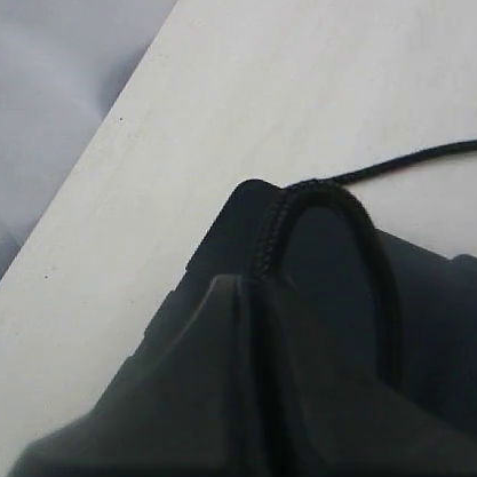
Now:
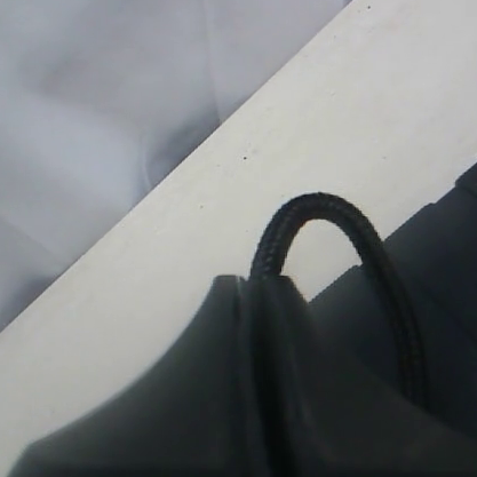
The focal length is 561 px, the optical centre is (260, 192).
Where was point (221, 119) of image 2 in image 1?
[19, 244]
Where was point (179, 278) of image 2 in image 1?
[10, 403]
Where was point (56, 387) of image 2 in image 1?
out of view
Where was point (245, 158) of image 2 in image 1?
[46, 277]
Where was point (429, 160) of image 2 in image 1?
[188, 240]
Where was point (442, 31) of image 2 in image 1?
[179, 131]
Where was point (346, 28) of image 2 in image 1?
[107, 139]
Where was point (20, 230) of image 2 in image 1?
out of view
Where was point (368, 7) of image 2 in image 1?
[121, 118]
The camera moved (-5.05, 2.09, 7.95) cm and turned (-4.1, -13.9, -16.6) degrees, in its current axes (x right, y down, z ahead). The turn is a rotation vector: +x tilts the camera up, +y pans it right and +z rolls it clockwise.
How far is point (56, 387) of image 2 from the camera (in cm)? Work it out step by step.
Same point in image 1: out of view, so can't triangulate
Estimated depth: about 34.5 cm
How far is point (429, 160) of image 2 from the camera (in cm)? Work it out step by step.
Same point in image 1: (188, 240)
Lens distortion: small
With the camera's turn undone = (188, 240) rotated by (4.1, 13.9, 16.6) degrees = (318, 197)
Disparity in x = 318 - 429 = -111 px
Pixels from centre = 318 - 260 = 58 px
Depth = (focal length * move right - pixels from centre * move ahead) / disparity = (561 * (-5.05) - 58 * 7.95) / (-111) = (-2833.05 - 461.1) / (-111) = -3294.15 / (-111) = 29.7 cm
